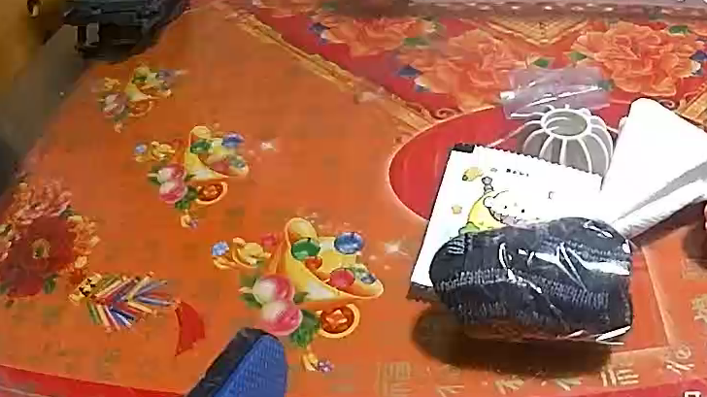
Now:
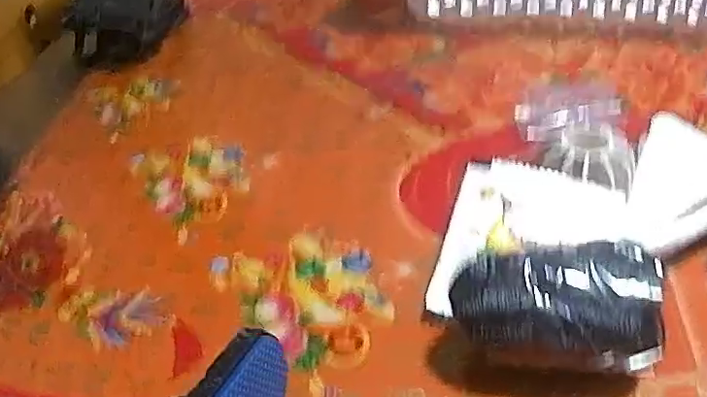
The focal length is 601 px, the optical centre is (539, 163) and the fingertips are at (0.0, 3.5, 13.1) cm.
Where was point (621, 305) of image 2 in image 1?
[589, 285]
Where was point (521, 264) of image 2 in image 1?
[497, 247]
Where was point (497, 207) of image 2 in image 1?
[478, 190]
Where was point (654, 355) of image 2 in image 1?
[623, 332]
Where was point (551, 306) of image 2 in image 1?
[525, 286]
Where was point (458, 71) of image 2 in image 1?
[448, 54]
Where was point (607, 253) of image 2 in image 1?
[578, 235]
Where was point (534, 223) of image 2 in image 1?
[513, 205]
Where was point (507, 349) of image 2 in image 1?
[484, 325]
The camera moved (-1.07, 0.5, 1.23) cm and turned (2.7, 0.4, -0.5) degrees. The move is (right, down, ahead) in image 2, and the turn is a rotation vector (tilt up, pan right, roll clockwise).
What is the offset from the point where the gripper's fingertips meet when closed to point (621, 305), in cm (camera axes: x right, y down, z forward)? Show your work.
Match in image 1: (589, 285)
Lens distortion: small
Corrected for the turn = (589, 285) rotated by (-2.7, -0.4, 0.5) degrees = (584, 315)
Disparity in x = 584 - 621 = -37 px
Pixels from centre = 584 - 539 = 45 px
Depth = (focal length × move right - pixels from centre × move ahead) / disparity = (601 × (-1.07) - 45 × 1.23) / (-37) = (-643.07 - 55.35) / (-37) = -698.42 / (-37) = 18.9 cm
Right of the camera = (x - centre x) × depth / focal length = (621 - 539) × 18.9 / 601 = 2.6 cm
Down from the camera = (y - centre y) × depth / focal length = (305 - 163) × 18.9 / 601 = 4.5 cm
From the fingertips = (right, down, depth) - fingertips = (2.6, 4.5, 18.9) - (0.0, 3.5, 13.1) = (2.6, 1.0, 5.8) cm
Between the fingers? no
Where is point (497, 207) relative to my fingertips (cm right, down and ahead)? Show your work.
Match in image 1: (478, 190)
Lens distortion: small
Corrected for the turn = (478, 190) rotated by (-2.7, -0.4, 0.5) degrees = (473, 218)
Disparity in x = 473 - 497 = -24 px
Pixels from centre = 473 - 539 = -66 px
Depth = (focal length × move right - pixels from centre × move ahead) / disparity = (601 × (-1.07) - (-66) × 1.23) / (-24) = (-643.07 - (-81.18)) / (-24) = -561.89 / (-24) = 23.4 cm
Right of the camera = (x - centre x) × depth / focal length = (497 - 539) × 23.4 / 601 = -1.6 cm
Down from the camera = (y - centre y) × depth / focal length = (207 - 163) × 23.4 / 601 = 1.7 cm
From the fingertips = (right, down, depth) - fingertips = (-1.6, 1.7, 23.4) - (0.0, 3.5, 13.1) = (-1.6, -1.8, 10.3) cm
Between the fingers? no
